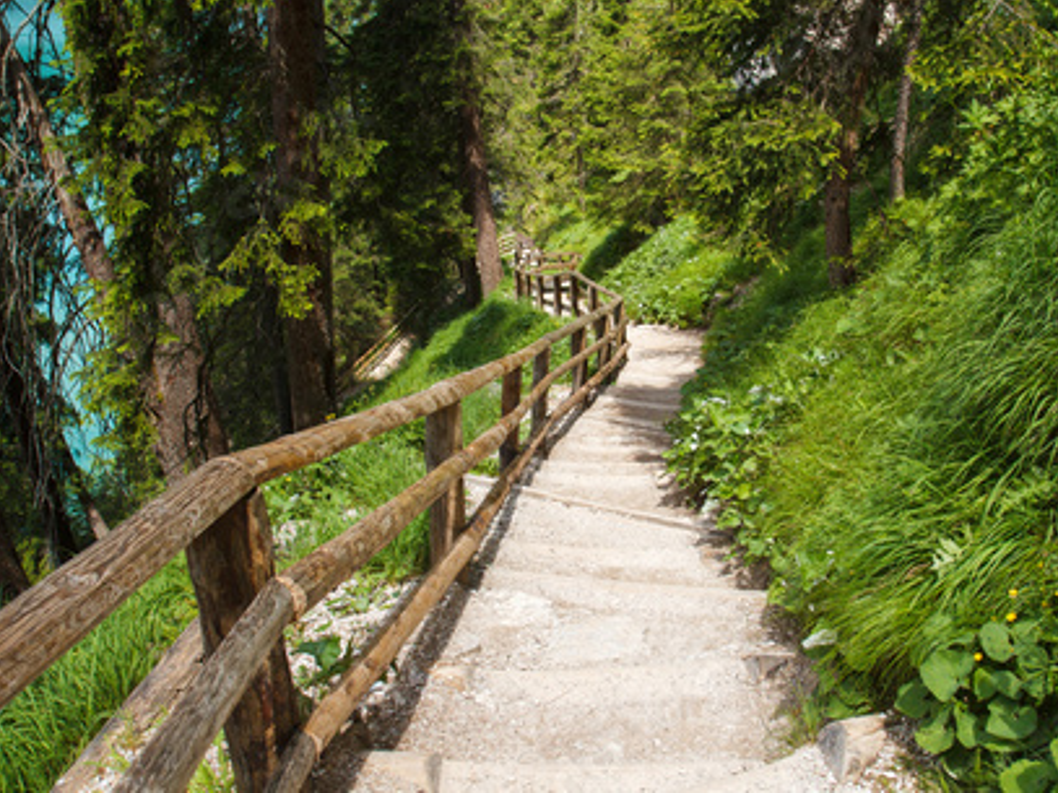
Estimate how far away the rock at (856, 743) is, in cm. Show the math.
Endpoints: (817, 743), (885, 743)
Actual size: about 23.8 cm
Size in pixels = 885 - 817 = 68 px
Focal length: about 690 px
Distance = focal length * actual size / size in pixels = 690 * 23.8 / 68 = 241.5 cm
